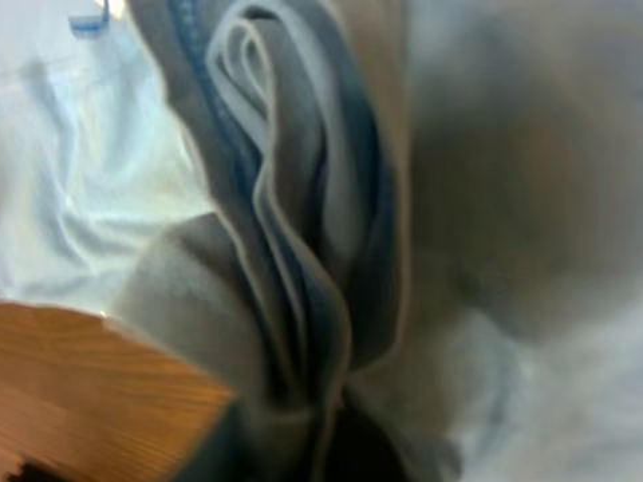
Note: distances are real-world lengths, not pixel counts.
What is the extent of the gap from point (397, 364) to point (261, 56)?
13.3 centimetres

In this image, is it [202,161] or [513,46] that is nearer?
[513,46]

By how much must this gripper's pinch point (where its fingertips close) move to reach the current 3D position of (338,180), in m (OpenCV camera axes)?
(0.013, -0.055, 0.051)

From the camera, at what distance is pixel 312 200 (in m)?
0.144

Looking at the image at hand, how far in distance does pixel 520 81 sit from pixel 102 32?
0.166m

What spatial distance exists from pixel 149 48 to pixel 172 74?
0.013 meters

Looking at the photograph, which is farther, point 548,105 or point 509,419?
point 509,419

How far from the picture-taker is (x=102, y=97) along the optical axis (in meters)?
0.194

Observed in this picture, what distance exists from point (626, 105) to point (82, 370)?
1.074ft

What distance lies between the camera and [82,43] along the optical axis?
186 millimetres

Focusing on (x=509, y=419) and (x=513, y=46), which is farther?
(x=509, y=419)

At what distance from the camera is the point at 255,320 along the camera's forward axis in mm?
101

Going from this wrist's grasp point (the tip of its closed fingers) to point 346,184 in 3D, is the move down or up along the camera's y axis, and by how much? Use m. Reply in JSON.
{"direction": "up", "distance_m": 0.053}

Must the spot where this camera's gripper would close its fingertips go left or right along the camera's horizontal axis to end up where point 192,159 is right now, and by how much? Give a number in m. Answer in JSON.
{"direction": "left", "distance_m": 0.049}

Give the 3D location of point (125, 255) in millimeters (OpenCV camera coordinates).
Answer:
(-102, 7, 219)

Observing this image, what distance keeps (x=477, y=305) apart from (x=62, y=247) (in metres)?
0.216

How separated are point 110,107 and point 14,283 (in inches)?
5.70

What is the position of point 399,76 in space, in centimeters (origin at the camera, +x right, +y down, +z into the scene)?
(2.6, -5.6, 14.9)

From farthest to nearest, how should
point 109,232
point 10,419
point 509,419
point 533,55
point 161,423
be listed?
point 10,419, point 161,423, point 109,232, point 509,419, point 533,55

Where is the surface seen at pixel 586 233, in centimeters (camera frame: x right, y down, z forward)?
(8.5, -0.2, 14.5)

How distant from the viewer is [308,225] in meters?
0.142

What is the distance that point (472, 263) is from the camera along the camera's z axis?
0.533 ft

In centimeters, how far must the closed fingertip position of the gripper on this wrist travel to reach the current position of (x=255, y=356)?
1.2

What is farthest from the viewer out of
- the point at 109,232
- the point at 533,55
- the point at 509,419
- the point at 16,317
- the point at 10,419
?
the point at 10,419

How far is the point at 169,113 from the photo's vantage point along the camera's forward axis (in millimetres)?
179

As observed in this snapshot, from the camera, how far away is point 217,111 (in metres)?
0.176

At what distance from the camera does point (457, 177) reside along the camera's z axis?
15.5cm
